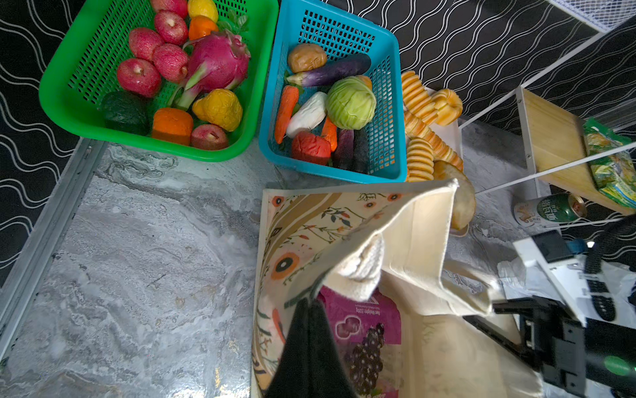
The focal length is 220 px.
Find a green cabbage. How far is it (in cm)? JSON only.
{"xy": [349, 97], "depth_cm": 40.4}
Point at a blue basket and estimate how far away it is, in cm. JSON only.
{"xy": [310, 21], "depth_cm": 48.0}
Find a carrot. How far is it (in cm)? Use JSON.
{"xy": [290, 94], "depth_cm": 43.9}
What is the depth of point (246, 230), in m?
0.39
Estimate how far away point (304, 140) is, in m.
0.40
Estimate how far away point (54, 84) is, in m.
0.28
